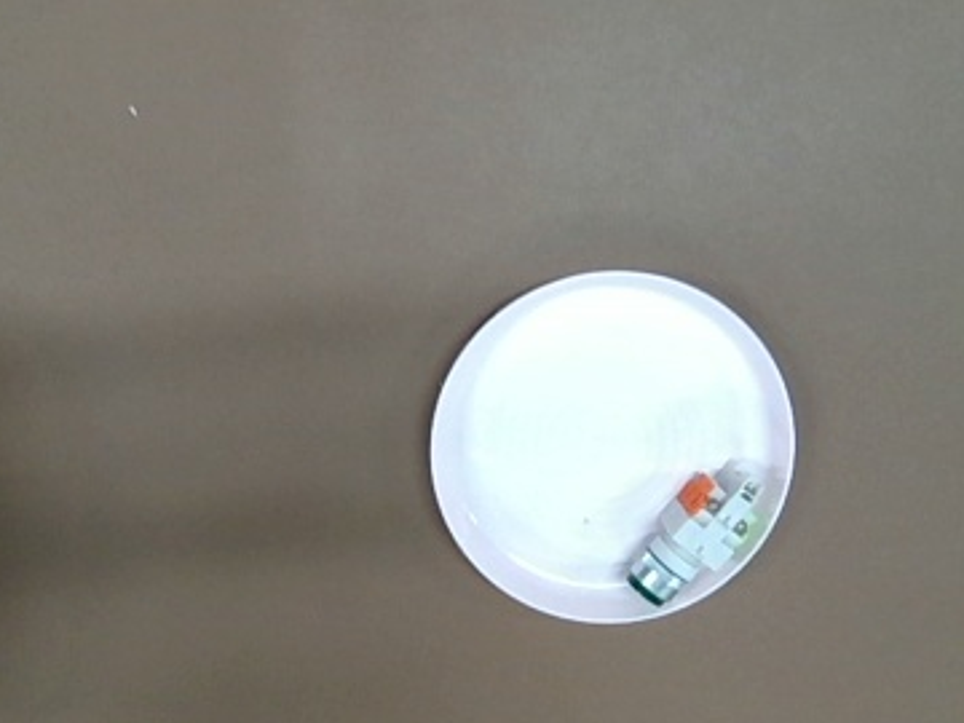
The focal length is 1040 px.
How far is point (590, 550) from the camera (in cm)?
55.3
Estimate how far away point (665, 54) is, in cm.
50.4
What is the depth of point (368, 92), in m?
0.516
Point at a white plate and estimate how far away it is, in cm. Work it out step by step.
Location: (609, 386)
Edges: (432, 447), (793, 447)
Apparent size = 793 - 432 = 361 px
Real size ≈ 18.4 cm
Depth = focal length · real size / apparent size = 1040 · 18.4 / 361 = 53.0 cm
